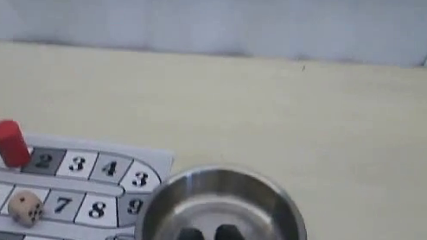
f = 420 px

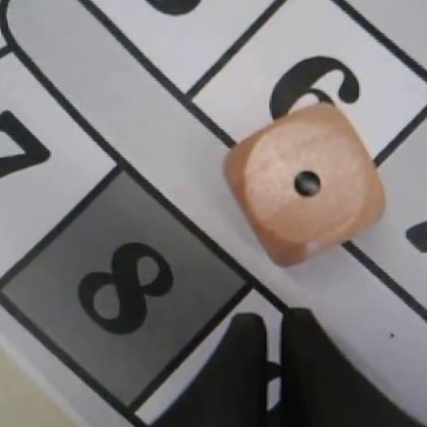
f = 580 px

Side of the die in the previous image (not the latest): left.
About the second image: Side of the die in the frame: right.
